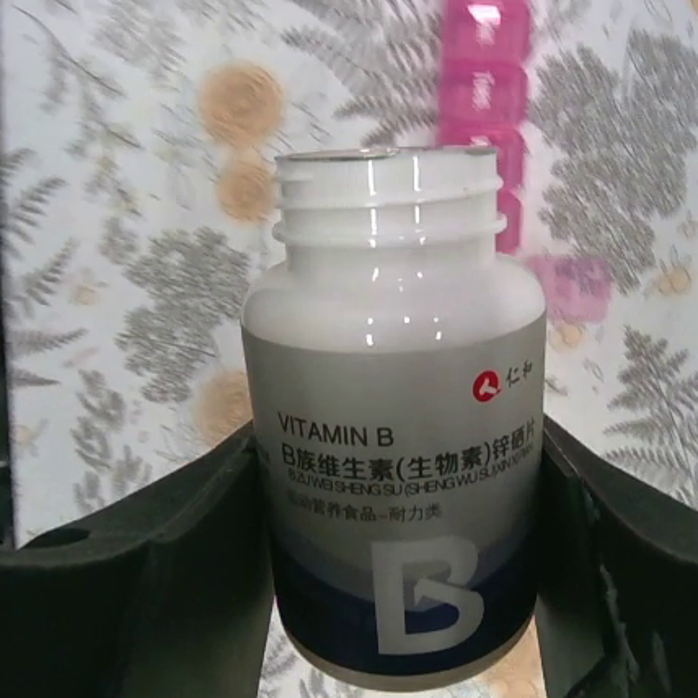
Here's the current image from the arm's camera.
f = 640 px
how wide is the white-capped vitamin bottle seen at (395,335), more than 0.03 metres? Return JSON.
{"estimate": true}
The pink pill-organizer strip seen at (485,53) is how far from the camera? Give it in m. Return JSON.
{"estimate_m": 0.28}
Could you estimate how far the white-capped vitamin bottle seen at (395,335) is from the camera? Give it in m. Return JSON.
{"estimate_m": 0.09}
